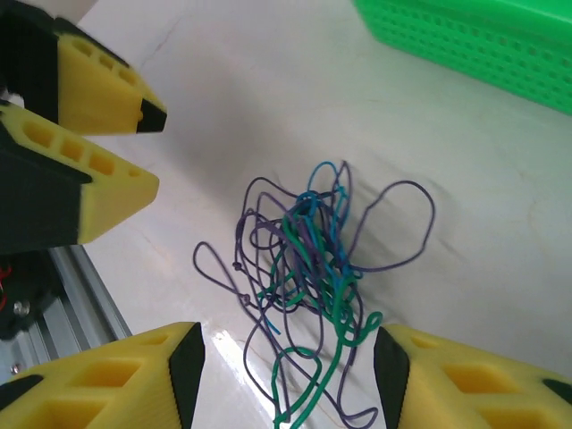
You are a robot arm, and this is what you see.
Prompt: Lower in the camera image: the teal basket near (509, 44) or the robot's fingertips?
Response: The robot's fingertips.

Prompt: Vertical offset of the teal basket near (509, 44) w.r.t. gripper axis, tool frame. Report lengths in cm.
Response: Up 7.0 cm.

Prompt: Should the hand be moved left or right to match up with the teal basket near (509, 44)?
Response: Right.

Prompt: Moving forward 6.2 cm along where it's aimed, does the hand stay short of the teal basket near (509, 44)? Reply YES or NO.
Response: YES.

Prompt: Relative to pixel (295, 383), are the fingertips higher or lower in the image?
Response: Higher.

